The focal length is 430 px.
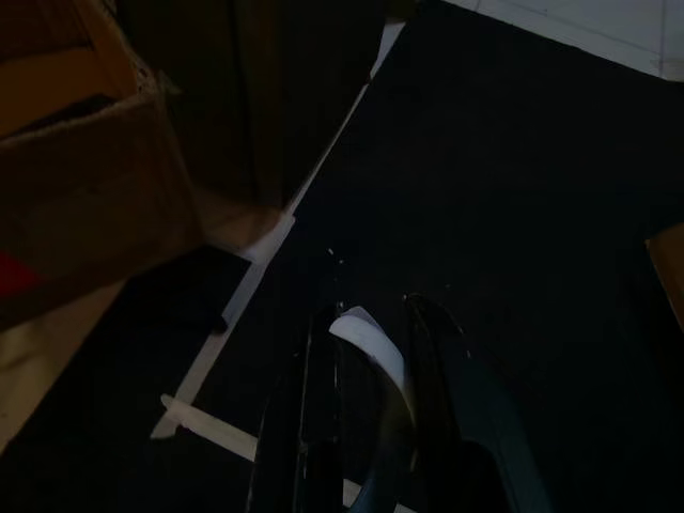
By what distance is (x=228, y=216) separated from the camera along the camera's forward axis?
31.97 inches

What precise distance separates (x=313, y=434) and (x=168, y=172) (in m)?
0.252

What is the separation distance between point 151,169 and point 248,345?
48.2 cm

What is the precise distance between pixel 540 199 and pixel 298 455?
959 millimetres

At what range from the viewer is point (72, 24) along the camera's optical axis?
0.433m

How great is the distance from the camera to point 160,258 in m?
0.359

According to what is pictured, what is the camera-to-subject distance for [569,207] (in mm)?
912

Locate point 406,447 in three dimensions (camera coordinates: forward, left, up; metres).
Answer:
(0.081, -0.012, -0.037)

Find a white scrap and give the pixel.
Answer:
(370,333)

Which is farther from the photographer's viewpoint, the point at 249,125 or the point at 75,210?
the point at 249,125

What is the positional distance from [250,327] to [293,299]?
8.5 cm

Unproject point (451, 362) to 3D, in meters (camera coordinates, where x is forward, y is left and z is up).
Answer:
(0.075, -0.019, -0.019)

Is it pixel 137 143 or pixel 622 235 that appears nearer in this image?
pixel 137 143

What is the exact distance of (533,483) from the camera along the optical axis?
0.061 m

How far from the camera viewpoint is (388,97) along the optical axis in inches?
39.50

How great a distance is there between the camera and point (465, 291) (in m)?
0.793

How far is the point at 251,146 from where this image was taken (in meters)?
0.648

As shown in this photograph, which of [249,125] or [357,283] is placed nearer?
[249,125]
